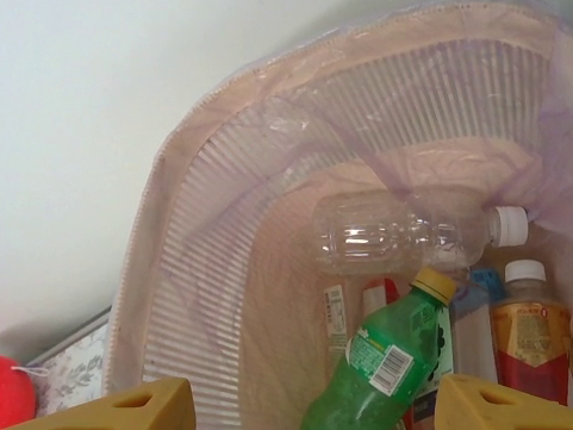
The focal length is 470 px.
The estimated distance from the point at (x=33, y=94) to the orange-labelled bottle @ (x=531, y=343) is 48.6 centimetres.
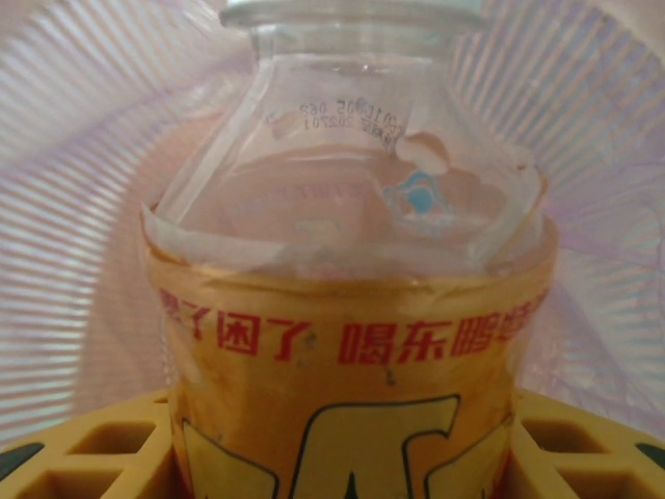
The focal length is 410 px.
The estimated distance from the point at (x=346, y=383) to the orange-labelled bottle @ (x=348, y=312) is 0.9 centimetres.
